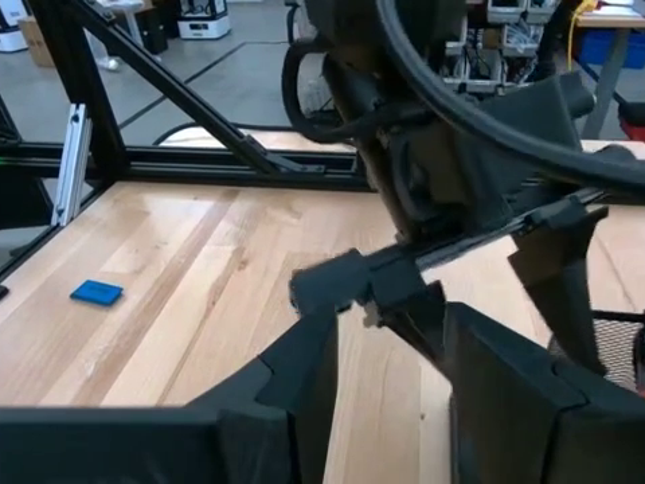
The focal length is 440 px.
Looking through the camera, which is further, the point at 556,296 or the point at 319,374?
the point at 556,296

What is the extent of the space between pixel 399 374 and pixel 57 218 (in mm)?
445

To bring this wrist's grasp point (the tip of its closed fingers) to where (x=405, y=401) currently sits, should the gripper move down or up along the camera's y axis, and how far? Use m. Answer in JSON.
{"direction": "down", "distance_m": 0.096}

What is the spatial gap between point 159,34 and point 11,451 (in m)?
5.361

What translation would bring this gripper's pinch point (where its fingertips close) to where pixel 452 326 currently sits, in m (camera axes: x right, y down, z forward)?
(0.012, 0.000, -0.012)

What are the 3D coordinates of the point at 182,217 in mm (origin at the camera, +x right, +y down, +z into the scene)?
(-166, -30, 528)

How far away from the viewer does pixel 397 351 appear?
0.345m

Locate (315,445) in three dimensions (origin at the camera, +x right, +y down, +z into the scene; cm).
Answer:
(-0.1, 3.5, 7.5)

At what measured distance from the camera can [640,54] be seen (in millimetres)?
3363

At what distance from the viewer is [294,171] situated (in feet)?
1.815

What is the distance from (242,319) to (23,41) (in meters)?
5.104

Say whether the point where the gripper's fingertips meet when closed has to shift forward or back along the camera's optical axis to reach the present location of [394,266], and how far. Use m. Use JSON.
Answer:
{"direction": "forward", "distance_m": 0.080}

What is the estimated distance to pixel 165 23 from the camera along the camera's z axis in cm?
489.5

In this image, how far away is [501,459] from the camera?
2.88 inches

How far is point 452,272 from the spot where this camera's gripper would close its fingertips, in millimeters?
328

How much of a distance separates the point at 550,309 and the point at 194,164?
1.658 ft

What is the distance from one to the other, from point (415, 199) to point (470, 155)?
39 millimetres

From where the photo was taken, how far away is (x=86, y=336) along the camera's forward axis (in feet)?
1.256

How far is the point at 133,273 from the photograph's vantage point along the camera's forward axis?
0.448 m

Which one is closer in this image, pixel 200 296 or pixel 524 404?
pixel 524 404

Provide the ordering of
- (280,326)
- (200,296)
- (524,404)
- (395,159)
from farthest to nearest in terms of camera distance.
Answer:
(200,296), (280,326), (395,159), (524,404)

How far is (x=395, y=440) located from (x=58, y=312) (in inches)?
12.72

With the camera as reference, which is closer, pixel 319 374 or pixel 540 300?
pixel 319 374

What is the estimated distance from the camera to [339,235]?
0.477m

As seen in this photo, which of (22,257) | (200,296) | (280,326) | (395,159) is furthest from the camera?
(22,257)

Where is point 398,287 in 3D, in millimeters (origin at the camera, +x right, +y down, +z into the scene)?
(33, 19, 185)

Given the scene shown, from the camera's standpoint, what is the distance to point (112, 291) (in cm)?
42.1
